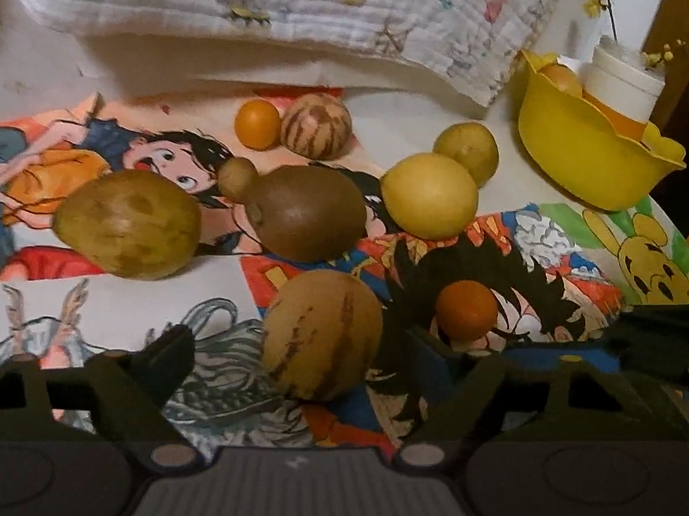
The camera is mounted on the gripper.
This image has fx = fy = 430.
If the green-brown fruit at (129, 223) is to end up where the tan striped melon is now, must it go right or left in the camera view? right
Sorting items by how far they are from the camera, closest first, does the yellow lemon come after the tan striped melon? yes
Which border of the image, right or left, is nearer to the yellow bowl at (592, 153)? right
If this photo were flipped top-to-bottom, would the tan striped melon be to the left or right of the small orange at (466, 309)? left
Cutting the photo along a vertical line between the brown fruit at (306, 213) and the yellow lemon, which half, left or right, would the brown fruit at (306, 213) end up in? left
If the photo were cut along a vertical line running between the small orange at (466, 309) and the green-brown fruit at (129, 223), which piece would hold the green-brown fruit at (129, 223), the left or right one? left
